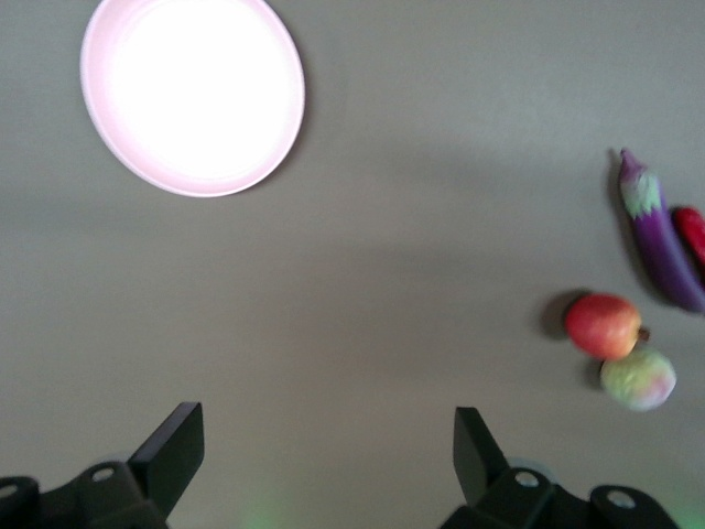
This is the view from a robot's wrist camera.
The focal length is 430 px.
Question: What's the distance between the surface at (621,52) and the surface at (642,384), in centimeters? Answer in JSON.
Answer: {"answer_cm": 38.7}

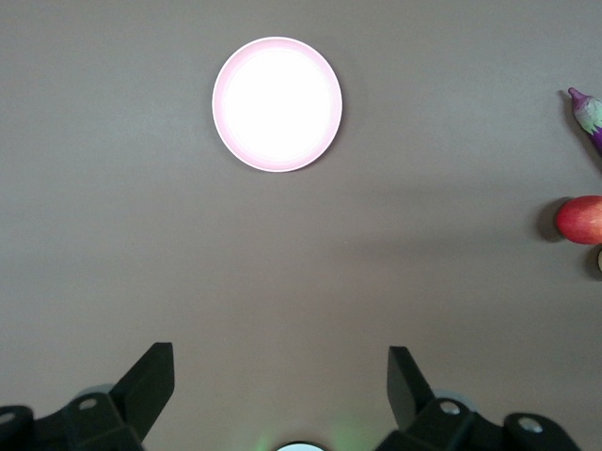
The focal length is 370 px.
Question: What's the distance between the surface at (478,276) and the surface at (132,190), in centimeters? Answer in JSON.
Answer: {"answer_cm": 60.9}

